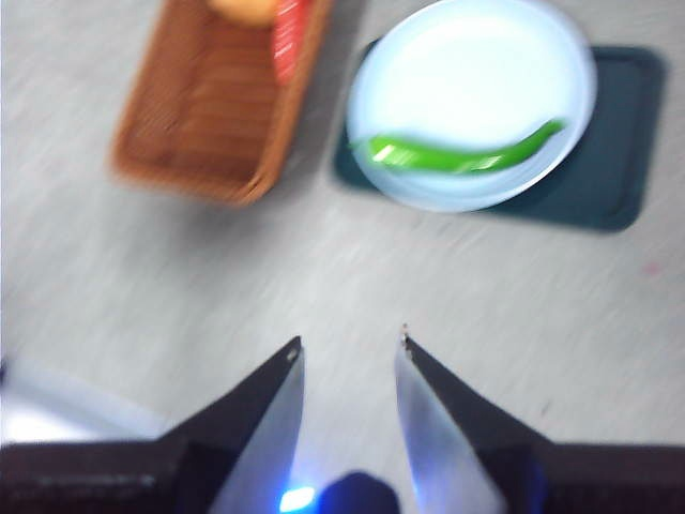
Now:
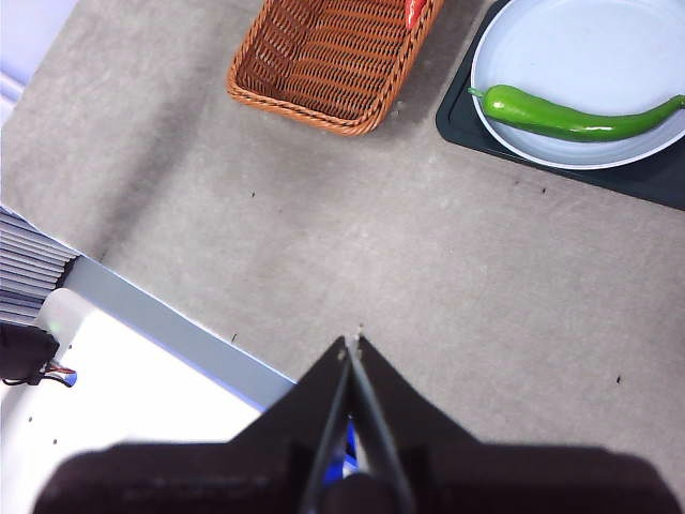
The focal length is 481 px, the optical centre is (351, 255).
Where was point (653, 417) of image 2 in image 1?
hidden
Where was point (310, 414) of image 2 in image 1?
on the gripper
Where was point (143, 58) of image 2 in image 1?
[27, 144]
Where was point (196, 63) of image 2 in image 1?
[82, 142]
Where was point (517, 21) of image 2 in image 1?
[390, 64]
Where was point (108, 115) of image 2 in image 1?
out of view
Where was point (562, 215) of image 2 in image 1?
[464, 251]
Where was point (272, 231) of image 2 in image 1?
[184, 310]
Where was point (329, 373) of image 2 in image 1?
on the gripper
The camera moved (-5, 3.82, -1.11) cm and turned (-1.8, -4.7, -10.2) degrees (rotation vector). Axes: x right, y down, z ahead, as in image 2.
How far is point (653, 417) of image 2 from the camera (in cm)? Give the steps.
Same point in image 1: hidden, so can't triangulate
Estimated depth ≈ 35.3 cm
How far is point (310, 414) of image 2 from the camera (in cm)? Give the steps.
Same point in image 1: it moves with the camera, so can't triangulate
Estimated depth ≈ 8.7 cm
